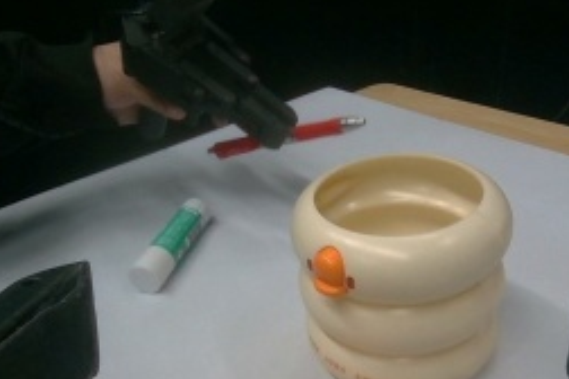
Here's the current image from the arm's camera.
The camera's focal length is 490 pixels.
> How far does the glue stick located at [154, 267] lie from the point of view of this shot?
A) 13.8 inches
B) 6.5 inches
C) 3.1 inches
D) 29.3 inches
A
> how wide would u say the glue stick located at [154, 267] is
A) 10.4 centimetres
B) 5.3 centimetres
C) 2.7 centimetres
C
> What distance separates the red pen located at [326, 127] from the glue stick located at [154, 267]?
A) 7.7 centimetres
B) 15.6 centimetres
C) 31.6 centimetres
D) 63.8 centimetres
B
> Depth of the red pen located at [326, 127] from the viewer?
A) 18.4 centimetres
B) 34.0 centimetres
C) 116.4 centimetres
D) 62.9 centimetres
B
